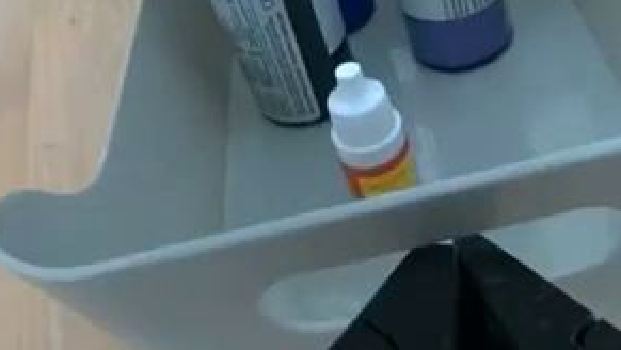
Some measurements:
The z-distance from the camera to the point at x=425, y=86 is 231 mm.
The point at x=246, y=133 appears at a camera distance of 237 mm.
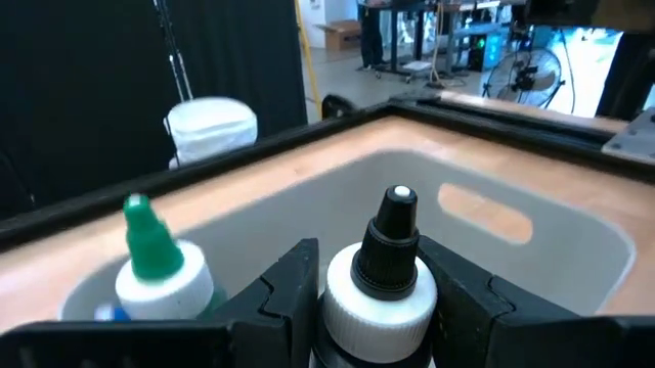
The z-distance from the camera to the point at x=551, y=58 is 2502 mm.
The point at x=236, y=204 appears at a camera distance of 308 mm.
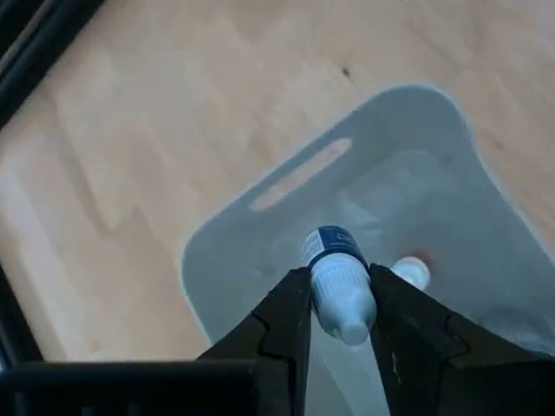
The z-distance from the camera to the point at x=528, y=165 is 186 mm.
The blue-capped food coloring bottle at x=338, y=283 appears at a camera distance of 89 mm.
